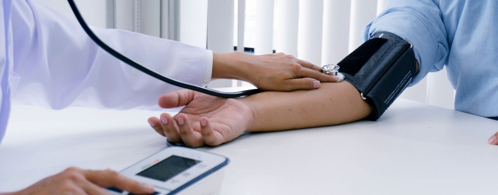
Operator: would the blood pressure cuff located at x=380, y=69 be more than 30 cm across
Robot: Nope
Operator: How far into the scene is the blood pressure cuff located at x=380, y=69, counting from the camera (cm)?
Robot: 90.9
